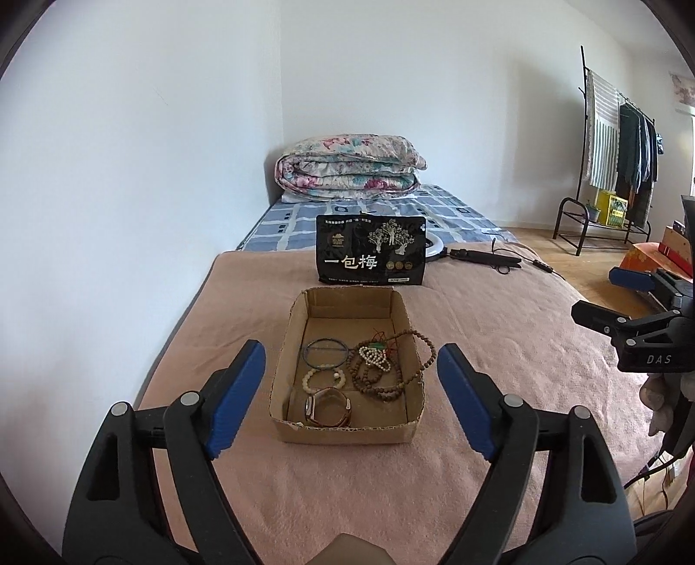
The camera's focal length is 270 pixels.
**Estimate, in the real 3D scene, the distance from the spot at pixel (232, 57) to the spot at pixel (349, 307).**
89.9 cm

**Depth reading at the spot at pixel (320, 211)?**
114.6 cm

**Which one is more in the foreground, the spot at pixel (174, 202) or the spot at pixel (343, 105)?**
the spot at pixel (174, 202)

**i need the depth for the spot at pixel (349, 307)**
48.1 cm

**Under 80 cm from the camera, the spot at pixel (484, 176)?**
no

